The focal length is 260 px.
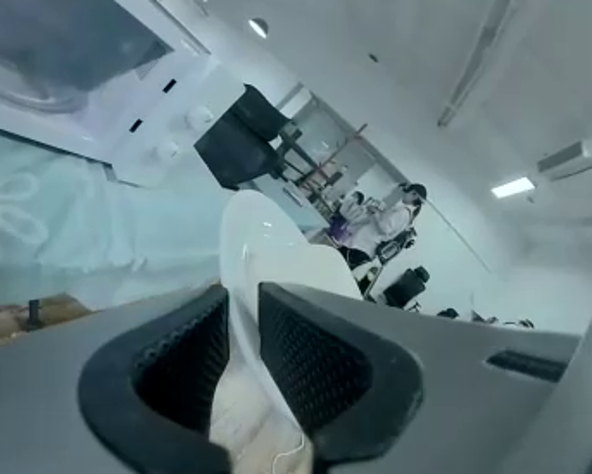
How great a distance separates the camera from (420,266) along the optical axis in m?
5.068

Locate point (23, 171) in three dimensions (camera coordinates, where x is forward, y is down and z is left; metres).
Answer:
(0.194, -0.054, 0.309)

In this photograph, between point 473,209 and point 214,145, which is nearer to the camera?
point 214,145

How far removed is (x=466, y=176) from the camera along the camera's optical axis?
453.2cm

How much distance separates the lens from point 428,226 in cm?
489.6

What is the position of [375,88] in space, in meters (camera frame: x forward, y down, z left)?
(4.409, -2.691, -1.618)

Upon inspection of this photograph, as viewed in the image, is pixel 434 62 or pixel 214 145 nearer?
pixel 214 145

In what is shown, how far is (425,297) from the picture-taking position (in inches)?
202.81

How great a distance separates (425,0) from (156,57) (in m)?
3.615

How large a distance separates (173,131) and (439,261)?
18.115 feet

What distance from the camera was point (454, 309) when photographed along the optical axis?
5.055 meters

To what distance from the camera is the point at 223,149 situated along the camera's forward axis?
2.660ft

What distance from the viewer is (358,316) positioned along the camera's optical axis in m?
0.088

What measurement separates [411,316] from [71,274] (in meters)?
0.311

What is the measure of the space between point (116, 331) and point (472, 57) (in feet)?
12.984

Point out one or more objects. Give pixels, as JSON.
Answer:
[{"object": "plate", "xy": [263, 245]}, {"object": "white microwave", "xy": [30, 23]}]

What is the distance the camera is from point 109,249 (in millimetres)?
271
